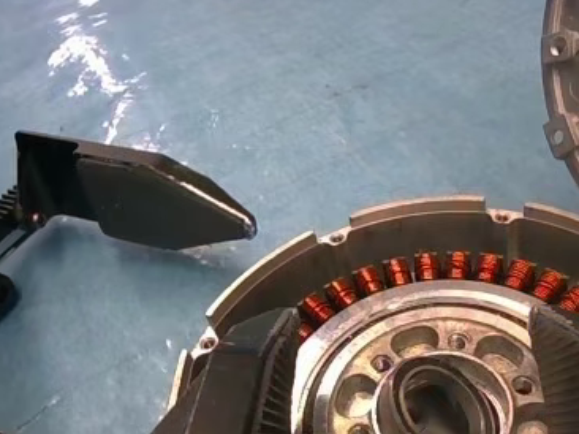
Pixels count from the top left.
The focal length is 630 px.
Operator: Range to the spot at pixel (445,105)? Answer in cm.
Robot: About 21.5 cm
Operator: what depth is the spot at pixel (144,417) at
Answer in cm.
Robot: About 15.1 cm
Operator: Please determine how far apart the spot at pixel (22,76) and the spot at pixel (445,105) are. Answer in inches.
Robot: About 8.2 in
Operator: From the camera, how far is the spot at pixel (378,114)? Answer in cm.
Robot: About 22.1 cm
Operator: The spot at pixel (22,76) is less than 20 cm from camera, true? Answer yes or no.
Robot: No
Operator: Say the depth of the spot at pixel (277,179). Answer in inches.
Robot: About 8.2 in
